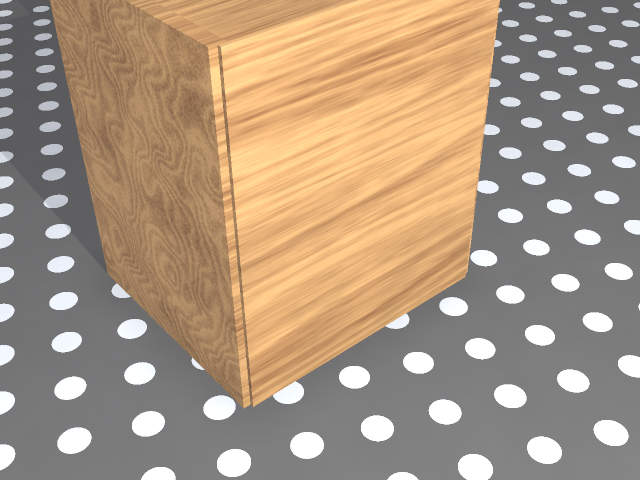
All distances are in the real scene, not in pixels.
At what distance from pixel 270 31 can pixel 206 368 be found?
30.2cm

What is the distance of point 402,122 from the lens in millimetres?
613

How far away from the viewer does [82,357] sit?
70.1 centimetres

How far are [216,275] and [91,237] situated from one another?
0.943 feet

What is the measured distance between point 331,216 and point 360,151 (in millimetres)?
52

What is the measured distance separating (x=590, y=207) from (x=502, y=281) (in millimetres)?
160

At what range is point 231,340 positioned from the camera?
0.619 meters

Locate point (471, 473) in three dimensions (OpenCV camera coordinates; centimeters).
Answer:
(10.8, 16.7, 60.3)

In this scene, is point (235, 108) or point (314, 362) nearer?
point (235, 108)

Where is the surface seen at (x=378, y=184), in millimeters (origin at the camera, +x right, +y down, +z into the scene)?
(44, -41, 629)

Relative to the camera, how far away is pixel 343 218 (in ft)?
2.034

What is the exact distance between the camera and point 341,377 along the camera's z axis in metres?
0.680

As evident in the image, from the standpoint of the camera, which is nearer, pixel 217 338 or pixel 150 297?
pixel 217 338

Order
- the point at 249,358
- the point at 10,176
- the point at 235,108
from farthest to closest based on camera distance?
the point at 10,176, the point at 249,358, the point at 235,108

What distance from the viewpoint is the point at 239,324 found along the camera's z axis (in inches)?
23.79

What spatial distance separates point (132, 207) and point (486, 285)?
32.3 centimetres

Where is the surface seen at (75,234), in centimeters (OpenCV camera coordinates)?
(-24.3, -0.5, 83.9)

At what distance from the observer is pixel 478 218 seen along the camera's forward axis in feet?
2.794

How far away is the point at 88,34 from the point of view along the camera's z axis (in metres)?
0.598

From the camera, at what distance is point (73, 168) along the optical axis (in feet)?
3.075

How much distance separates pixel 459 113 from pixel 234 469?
317 millimetres

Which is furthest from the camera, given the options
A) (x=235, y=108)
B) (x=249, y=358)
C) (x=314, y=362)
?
(x=314, y=362)
